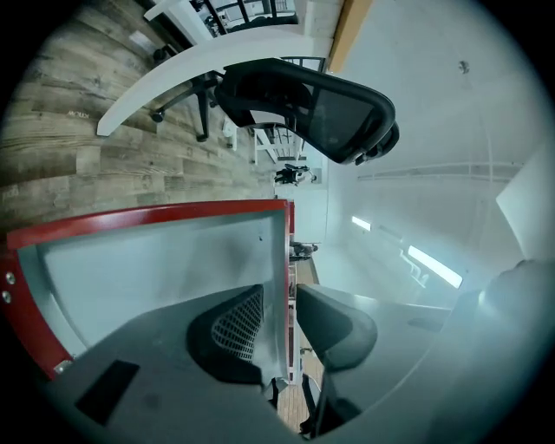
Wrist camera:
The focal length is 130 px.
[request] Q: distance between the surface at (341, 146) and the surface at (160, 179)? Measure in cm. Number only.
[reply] 90.0
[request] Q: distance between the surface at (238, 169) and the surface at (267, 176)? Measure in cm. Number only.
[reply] 207.4
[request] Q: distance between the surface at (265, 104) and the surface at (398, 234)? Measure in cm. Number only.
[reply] 311.8
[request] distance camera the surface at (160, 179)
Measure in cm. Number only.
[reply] 51.7
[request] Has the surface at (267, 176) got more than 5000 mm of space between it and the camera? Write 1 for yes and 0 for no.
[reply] 0
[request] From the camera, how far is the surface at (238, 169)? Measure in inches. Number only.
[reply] 60.0
